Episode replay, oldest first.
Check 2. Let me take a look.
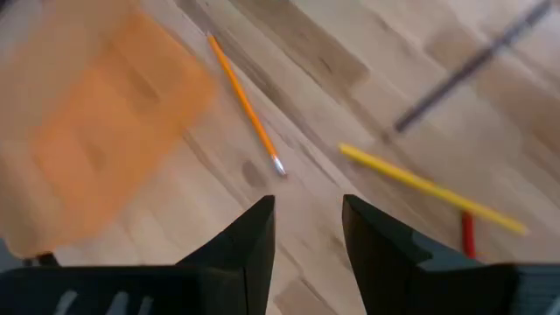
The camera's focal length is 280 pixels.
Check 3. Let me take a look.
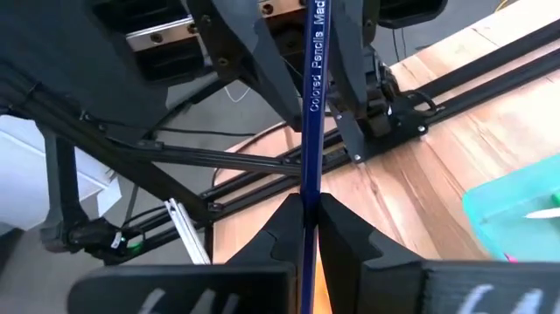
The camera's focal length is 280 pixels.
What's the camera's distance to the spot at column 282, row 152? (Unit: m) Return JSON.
{"estimate_m": 0.589}
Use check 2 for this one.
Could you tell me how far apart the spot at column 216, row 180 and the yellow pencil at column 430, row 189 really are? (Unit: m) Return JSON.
{"estimate_m": 0.205}
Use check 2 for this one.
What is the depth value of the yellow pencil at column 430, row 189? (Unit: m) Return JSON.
{"estimate_m": 0.242}
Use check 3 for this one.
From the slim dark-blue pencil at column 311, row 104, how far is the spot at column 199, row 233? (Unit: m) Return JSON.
{"estimate_m": 0.523}
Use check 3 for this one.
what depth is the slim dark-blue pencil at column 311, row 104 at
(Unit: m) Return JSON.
{"estimate_m": 0.094}
